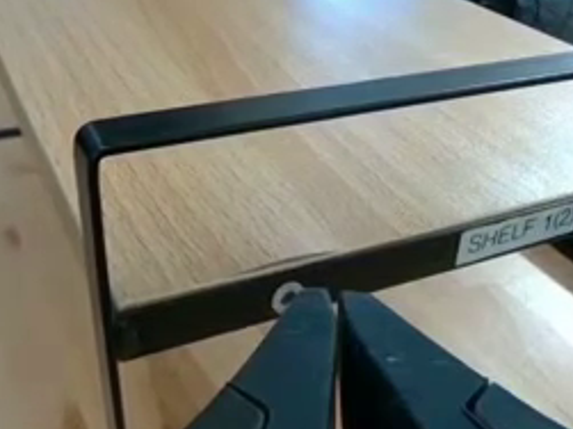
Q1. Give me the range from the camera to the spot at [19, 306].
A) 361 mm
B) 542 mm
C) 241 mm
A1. A)

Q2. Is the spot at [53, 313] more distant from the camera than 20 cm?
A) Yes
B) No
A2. A)

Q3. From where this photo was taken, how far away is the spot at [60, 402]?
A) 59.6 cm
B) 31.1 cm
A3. B)

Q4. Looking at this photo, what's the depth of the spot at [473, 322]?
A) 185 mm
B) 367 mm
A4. B)

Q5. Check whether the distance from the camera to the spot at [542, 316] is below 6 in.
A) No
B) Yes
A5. A)

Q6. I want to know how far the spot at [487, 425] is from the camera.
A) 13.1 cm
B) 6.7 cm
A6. B)

